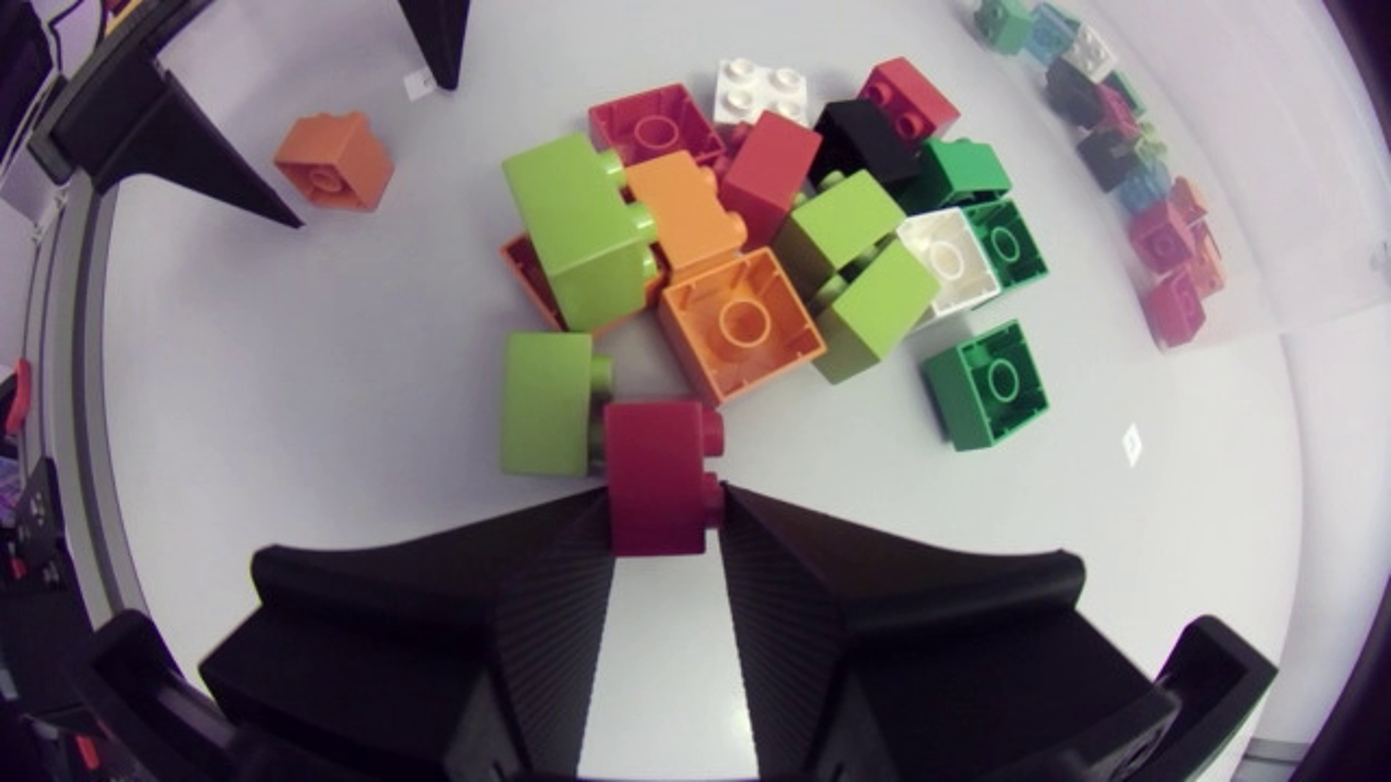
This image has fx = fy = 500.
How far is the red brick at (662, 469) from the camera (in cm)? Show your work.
Physical size ≈ 3.1 cm
Endpoints: (662, 400), (662, 555)
Apparent size = 555 - 400 = 155 px
Depth = focal length · physical size / apparent size = 500 · 3.1 / 155 = 10.0 cm
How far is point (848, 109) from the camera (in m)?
0.132
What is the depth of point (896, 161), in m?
0.128
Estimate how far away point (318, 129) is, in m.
0.114
